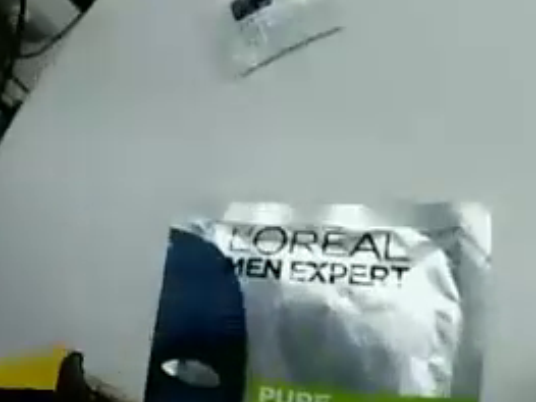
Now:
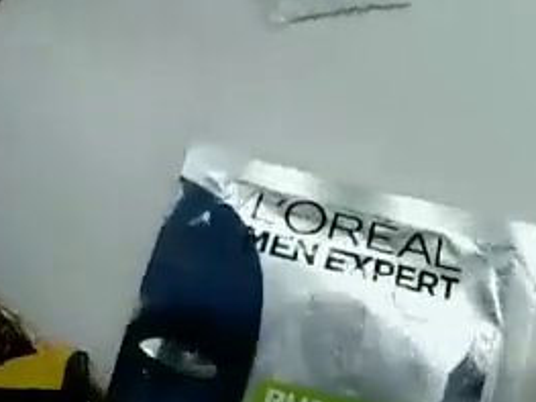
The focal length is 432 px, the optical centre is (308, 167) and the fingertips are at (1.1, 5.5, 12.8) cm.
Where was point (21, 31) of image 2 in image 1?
[36, 134]
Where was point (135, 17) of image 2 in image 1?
[124, 102]
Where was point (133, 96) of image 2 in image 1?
[131, 170]
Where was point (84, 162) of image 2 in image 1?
[102, 232]
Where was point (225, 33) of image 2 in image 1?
[194, 99]
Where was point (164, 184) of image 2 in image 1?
[162, 237]
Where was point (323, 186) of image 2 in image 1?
[291, 212]
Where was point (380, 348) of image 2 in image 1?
[346, 339]
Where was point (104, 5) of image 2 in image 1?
[99, 97]
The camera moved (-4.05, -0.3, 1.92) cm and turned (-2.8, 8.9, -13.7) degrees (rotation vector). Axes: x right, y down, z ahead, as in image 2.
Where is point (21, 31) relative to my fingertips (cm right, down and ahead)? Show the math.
In image 1: (36, 134)
Lens distortion: too large to triangulate
Depth by eye ≈ 17.3 cm
Right of the camera ≈ -14.4 cm
Down from the camera ≈ -6.8 cm
From the fingertips = (right, down, depth) - fingertips = (-14.4, -6.8, 17.3) - (1.1, 5.5, 12.8) = (-15.5, -12.3, 4.5) cm
Is that point where the fingertips would close? no
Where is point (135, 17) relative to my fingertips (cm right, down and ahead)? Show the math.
In image 1: (124, 102)
Lens distortion: large, but it mostly cancels out here
Corrected for the turn = (124, 102) rotated by (2.8, -8.9, 13.7) degrees = (62, 20)
Disparity in x = 62 - 135 = -73 px
Pixels from centre = 62 - 308 = -246 px
Depth = (focal length * move right - pixels from centre * move ahead) / disparity = (432 * (-4.05) - (-246) * 1.92) / (-73) = (-1749.6 - (-472.32)) / (-73) = -1277.28 / (-73) = 17.5 cm
Right of the camera ≈ -7.8 cm
Down from the camera ≈ -6.7 cm
From the fingertips = (right, down, depth) - fingertips = (-7.8, -6.7, 17.5) - (1.1, 5.5, 12.8) = (-8.9, -12.2, 4.7) cm
Is that point where the fingertips would close? no
